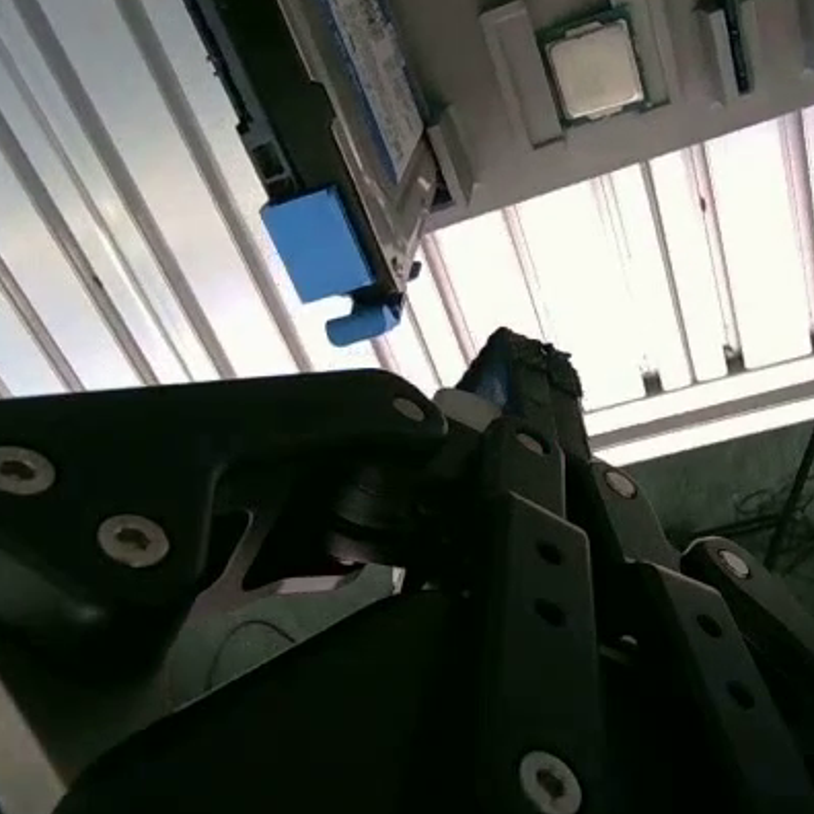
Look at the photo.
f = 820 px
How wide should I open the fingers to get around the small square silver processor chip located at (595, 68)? 31 millimeters.
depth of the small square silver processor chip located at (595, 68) 310 millimeters.
